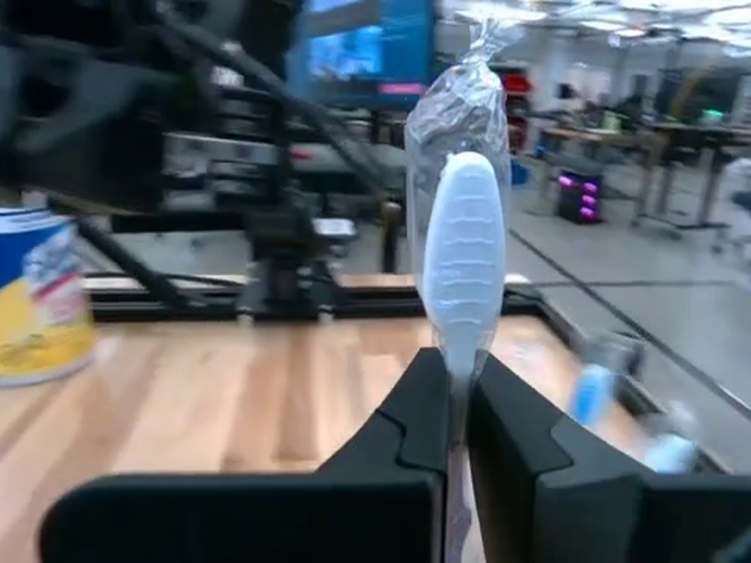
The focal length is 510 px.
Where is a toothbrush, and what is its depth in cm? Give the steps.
Location: (463, 247)
Opposite edges: (421, 293), (501, 302)
Apparent size = sqrt((501 - 421)**2 + (302 - 293)**2) = 81 px
Real size ~ 1.4 cm
Distance = focal length * real size / apparent size = 510 * 1.4 / 81 = 8.8 cm
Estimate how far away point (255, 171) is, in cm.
24.4
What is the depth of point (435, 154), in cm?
9.6
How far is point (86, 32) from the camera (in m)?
0.213
